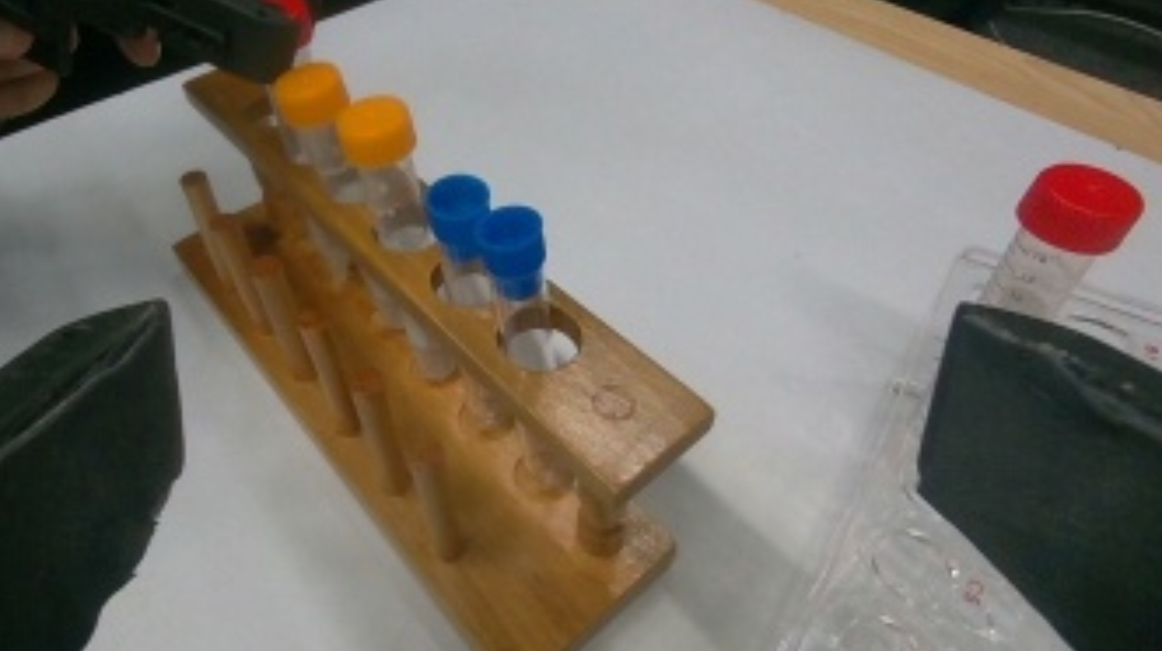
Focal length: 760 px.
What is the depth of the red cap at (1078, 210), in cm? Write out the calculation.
True span ≈ 2.0 cm
Endpoints: (1061, 246), (1099, 170)
Span in the image = √((1099 − 1061)² + (246 − 170)²) = 85 px
Depth = focal length × true span ÷ span in the image = 760 × 2.0 ÷ 85 = 17.9 cm
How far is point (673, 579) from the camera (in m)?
0.242
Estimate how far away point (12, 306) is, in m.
0.347
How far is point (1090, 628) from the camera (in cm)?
6.7
